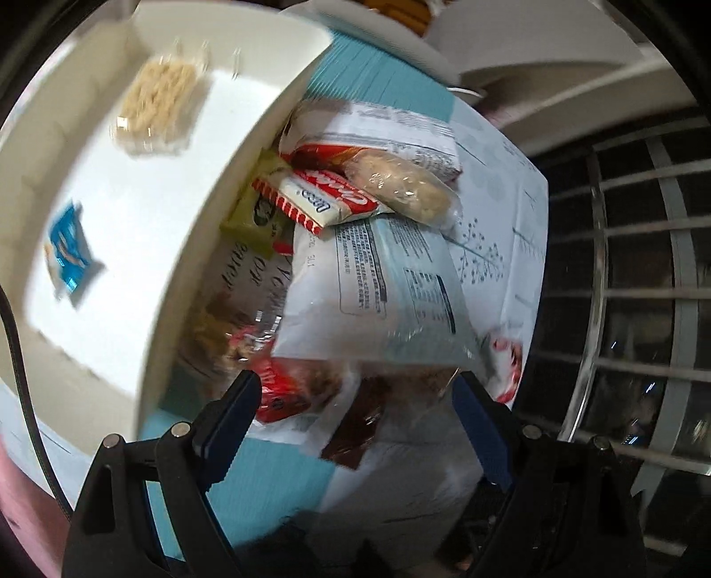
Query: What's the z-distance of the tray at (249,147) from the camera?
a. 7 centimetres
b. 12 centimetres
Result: b. 12 centimetres
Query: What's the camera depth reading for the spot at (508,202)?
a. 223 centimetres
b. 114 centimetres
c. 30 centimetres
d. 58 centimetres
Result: c. 30 centimetres
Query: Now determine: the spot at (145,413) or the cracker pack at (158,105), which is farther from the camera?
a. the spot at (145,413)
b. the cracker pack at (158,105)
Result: b. the cracker pack at (158,105)
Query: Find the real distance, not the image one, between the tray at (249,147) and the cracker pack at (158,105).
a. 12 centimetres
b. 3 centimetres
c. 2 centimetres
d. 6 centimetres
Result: a. 12 centimetres
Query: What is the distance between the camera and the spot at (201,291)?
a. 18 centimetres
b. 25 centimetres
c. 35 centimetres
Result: a. 18 centimetres
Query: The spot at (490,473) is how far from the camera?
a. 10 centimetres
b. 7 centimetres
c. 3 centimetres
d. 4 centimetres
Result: b. 7 centimetres
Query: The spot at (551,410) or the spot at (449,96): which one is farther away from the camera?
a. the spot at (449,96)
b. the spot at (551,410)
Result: b. the spot at (551,410)
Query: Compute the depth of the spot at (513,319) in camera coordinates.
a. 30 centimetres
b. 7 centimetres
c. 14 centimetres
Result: a. 30 centimetres
